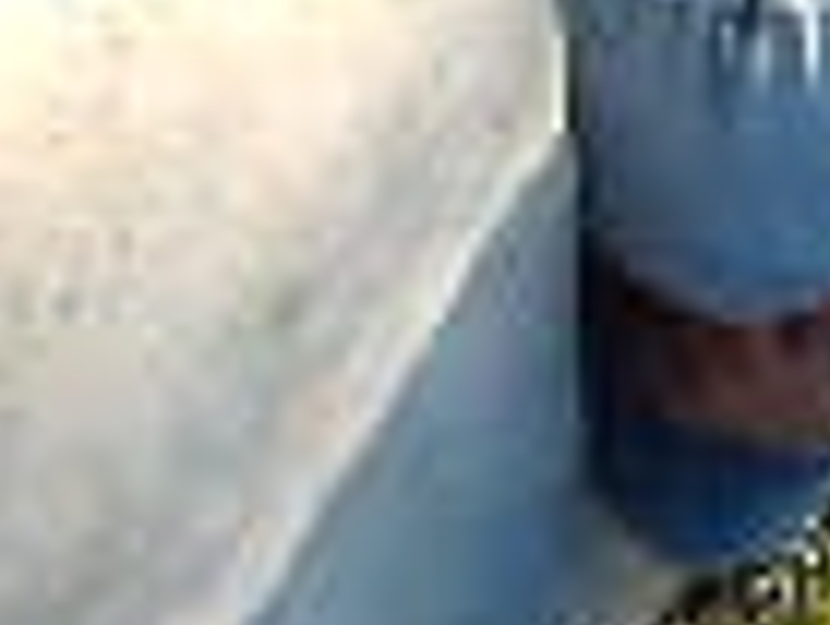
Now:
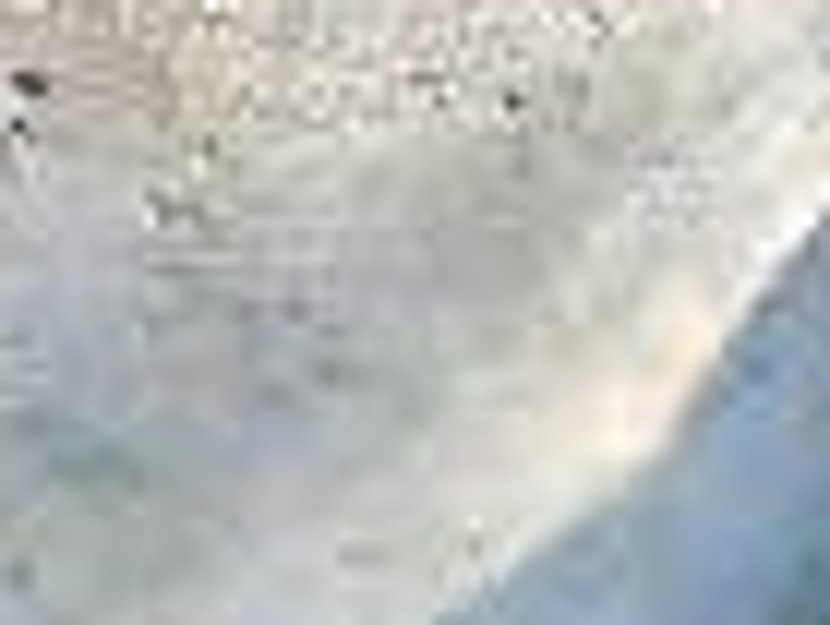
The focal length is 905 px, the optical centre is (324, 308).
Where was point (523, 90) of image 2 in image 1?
[11, 608]
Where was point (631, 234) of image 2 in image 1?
[127, 619]
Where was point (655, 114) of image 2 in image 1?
[115, 566]
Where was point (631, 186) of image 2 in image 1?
[115, 602]
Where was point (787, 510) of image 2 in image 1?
out of view
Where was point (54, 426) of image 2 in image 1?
out of view
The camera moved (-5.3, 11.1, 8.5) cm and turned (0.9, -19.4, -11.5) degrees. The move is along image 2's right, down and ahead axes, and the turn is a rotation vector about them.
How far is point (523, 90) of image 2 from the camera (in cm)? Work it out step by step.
In image 1: (11, 608)
Lens distortion: too large to triangulate
Depth ~ 15.6 cm
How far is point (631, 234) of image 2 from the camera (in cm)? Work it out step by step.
In image 1: (127, 619)
Lens distortion: too large to triangulate
Depth ~ 18.9 cm
